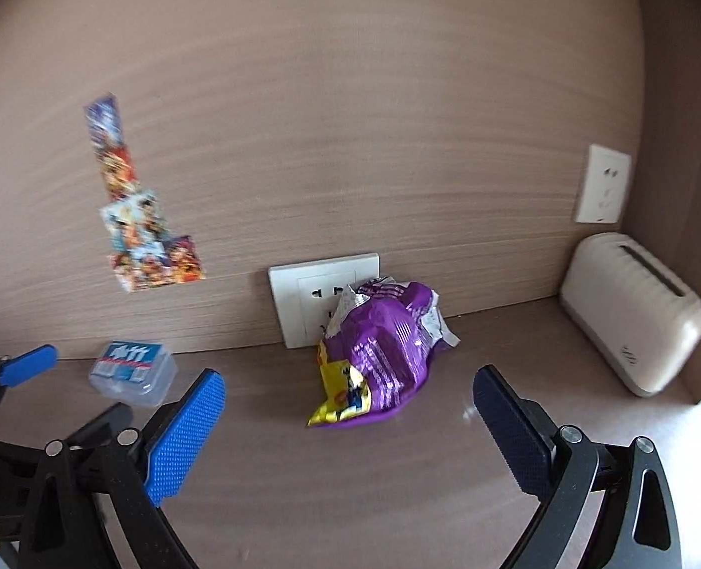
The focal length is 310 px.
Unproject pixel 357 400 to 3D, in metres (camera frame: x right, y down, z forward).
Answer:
(0.005, 0.071, 0.180)

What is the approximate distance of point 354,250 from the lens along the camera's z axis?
0.732ft

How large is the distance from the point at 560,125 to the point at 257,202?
0.800 feet

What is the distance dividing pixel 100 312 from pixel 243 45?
25.6 cm

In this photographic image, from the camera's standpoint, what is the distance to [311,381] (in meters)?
0.226

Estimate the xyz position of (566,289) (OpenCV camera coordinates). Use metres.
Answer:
(0.223, 0.004, 0.262)

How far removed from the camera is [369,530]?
129 mm

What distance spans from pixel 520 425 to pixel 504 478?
0.124 m

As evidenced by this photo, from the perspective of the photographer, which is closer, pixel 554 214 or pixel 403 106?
pixel 403 106

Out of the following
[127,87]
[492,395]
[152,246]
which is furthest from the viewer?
[152,246]

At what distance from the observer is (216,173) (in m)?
0.175

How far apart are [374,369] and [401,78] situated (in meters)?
0.184

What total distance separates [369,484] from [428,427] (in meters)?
0.056

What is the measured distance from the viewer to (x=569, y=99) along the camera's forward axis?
0.168 metres

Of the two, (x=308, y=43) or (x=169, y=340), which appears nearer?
(x=308, y=43)

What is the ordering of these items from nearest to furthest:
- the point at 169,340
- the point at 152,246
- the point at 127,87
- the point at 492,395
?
the point at 492,395 → the point at 127,87 → the point at 152,246 → the point at 169,340

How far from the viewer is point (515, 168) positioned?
202 mm

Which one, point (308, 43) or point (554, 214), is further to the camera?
point (554, 214)

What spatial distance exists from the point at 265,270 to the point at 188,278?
0.063 m

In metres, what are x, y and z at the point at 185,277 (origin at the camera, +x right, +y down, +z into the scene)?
(-0.127, -0.006, 0.213)

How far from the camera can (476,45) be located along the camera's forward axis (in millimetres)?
145

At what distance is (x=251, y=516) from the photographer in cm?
13.4

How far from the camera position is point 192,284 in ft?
0.714
